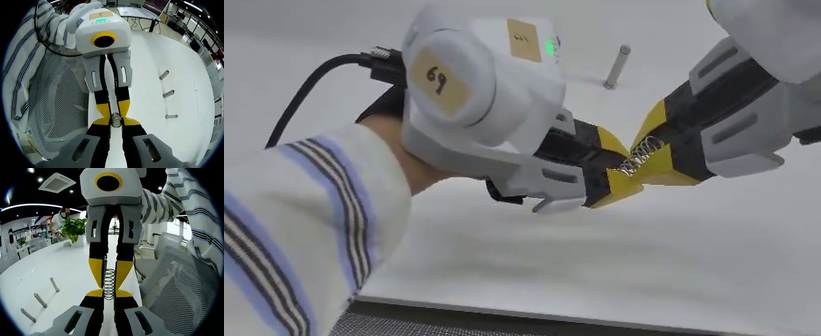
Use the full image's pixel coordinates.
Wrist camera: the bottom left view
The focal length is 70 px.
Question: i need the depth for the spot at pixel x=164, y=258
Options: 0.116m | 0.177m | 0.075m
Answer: 0.177m

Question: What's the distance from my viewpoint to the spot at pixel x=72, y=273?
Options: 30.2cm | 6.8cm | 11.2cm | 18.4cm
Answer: 30.2cm

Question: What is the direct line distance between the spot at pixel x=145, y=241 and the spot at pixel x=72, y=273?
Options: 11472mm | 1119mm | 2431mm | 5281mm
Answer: 5281mm

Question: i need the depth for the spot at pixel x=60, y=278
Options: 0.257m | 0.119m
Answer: 0.257m

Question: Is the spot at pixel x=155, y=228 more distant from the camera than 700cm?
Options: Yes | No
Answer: No

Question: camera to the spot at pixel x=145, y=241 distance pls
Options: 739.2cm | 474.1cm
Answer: 474.1cm

